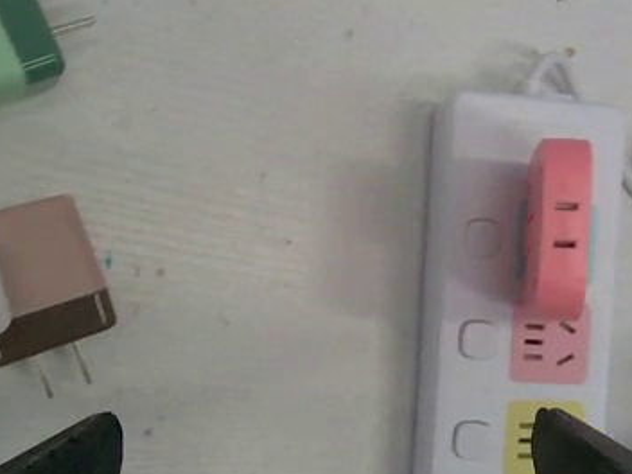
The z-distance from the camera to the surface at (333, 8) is 29.3 centimetres.
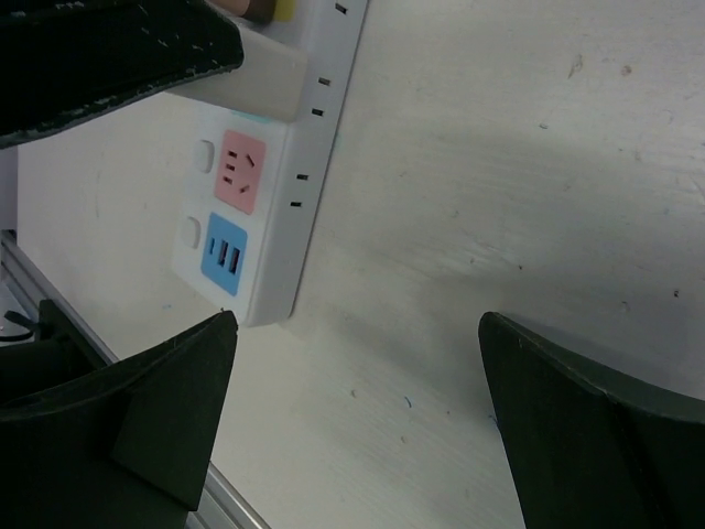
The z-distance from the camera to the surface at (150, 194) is 32.6 centimetres.
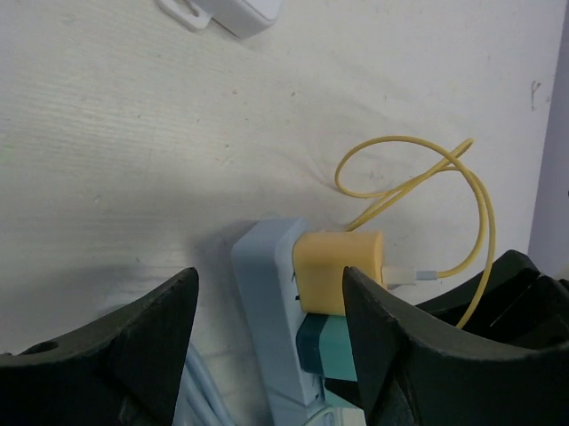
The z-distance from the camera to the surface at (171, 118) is 17.6 centimetres.
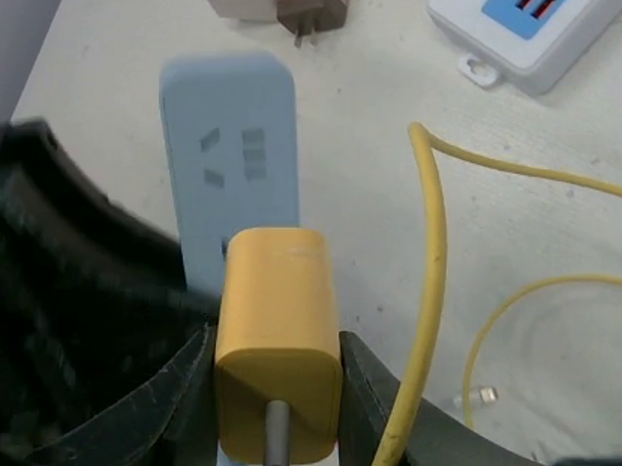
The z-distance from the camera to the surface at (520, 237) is 30.5 centimetres.
